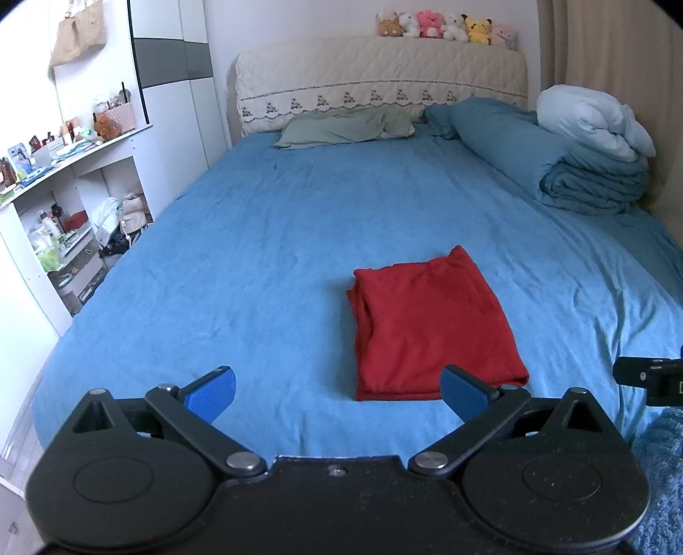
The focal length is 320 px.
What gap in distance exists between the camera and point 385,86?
5.093 feet

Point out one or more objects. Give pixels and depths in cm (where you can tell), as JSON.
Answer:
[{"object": "green pillow", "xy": [341, 128], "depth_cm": 138.4}, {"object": "blue bed sheet", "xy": [256, 256], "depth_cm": 64.9}, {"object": "blue rug", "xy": [661, 469]}, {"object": "red garment", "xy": [431, 328], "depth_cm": 44.7}]

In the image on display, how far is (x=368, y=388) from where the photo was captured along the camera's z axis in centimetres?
37.7

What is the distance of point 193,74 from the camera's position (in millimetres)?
1334

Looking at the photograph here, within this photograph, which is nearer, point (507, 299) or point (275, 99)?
point (507, 299)

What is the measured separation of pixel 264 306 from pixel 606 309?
63.2 centimetres

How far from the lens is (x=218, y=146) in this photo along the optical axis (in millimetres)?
1749

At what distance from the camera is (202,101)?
4.903ft

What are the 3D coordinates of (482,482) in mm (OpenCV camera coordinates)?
(28, 37, 50)

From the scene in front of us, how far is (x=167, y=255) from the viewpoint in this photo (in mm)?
687

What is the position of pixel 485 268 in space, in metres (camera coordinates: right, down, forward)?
(0.275, -0.055, 0.555)

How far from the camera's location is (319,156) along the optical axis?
1214mm

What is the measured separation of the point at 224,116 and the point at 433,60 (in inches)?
54.72

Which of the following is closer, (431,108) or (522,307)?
(522,307)

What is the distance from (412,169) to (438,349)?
0.789 m

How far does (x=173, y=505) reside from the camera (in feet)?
0.139

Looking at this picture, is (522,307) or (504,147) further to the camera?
(504,147)

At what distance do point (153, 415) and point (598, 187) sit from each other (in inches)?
43.93
